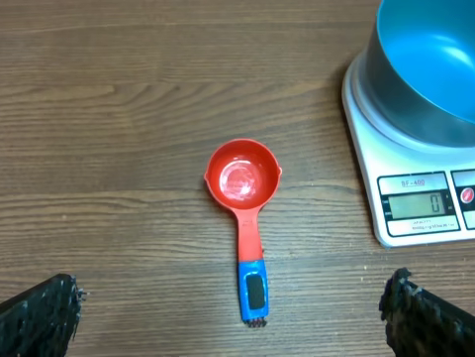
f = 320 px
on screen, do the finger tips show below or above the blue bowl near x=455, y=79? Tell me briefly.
In the image, the finger tips are below the blue bowl near x=455, y=79.
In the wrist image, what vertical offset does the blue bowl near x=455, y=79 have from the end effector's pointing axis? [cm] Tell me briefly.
That's 2.1 centimeters up, gripper frame.
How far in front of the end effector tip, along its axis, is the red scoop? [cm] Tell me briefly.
Something like 20.3 centimeters.
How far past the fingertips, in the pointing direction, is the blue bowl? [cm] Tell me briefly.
26.1 centimeters.
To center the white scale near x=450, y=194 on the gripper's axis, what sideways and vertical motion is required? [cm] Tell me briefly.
You'd move 19.9 centimeters right and 7.0 centimeters down.
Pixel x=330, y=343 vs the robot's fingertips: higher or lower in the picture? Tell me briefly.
In the picture, pixel x=330, y=343 appears lower than the robot's fingertips.
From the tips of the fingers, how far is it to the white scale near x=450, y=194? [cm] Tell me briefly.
28.2 centimeters away.
